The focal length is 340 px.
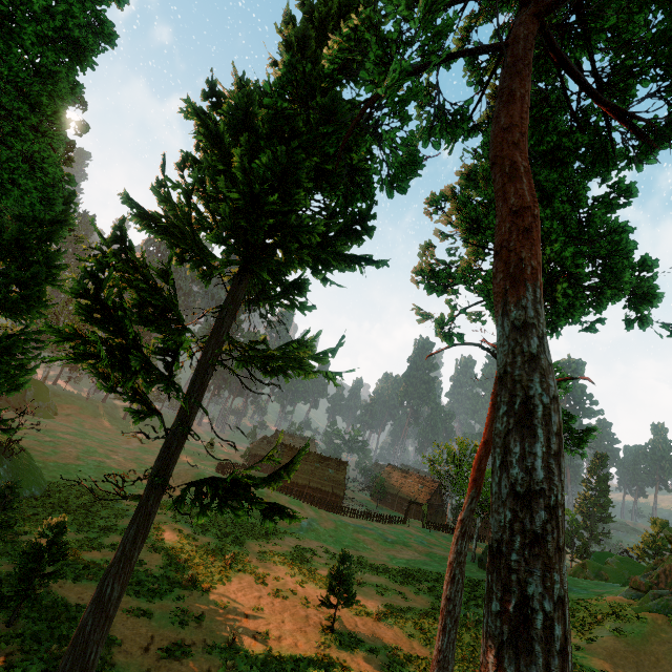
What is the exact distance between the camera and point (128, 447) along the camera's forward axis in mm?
52062

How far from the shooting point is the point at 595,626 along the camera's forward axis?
66.7ft

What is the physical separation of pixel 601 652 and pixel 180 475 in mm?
41021

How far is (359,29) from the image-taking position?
1059cm

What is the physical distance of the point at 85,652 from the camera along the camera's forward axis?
31.8 ft

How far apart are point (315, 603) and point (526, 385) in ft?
71.1

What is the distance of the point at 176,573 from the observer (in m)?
19.5

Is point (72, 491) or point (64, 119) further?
point (72, 491)

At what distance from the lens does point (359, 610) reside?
20.2 meters

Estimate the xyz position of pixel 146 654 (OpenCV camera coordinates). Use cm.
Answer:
(-712, 1197, 1262)

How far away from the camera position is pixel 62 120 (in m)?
9.57

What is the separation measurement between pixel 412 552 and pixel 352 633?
2464cm

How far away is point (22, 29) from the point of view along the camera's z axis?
8.38 m

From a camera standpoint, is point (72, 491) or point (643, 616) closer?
point (643, 616)

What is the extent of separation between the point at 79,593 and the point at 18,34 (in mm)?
21012

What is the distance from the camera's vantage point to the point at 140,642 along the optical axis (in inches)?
520

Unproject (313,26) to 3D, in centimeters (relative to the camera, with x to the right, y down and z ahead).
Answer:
(-101, -1386, 1505)

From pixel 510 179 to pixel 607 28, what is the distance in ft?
38.8

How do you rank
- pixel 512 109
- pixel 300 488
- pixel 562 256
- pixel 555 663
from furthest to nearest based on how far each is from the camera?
pixel 300 488 > pixel 562 256 > pixel 512 109 > pixel 555 663

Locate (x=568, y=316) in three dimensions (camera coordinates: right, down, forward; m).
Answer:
(9.40, -0.79, 13.59)

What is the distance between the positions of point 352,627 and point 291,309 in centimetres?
1732

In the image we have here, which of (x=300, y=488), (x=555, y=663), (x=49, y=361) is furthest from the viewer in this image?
(x=300, y=488)

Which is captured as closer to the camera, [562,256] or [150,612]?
[562,256]
